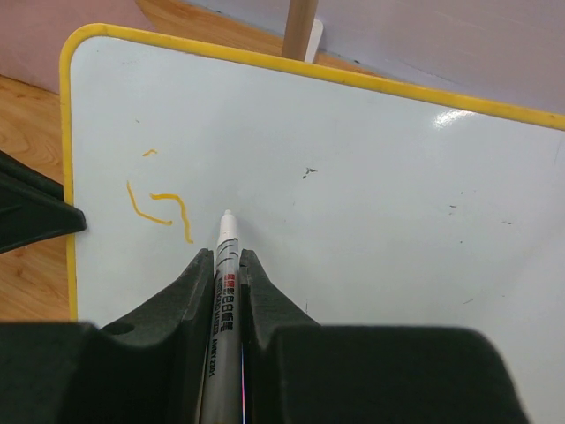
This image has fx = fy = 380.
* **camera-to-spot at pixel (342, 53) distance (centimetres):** 56
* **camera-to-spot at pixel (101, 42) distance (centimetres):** 18
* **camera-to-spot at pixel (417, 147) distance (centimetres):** 19
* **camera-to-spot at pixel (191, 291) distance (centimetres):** 10
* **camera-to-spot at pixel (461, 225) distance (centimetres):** 20
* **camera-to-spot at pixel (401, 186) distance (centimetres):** 20
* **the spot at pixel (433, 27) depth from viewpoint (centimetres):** 49
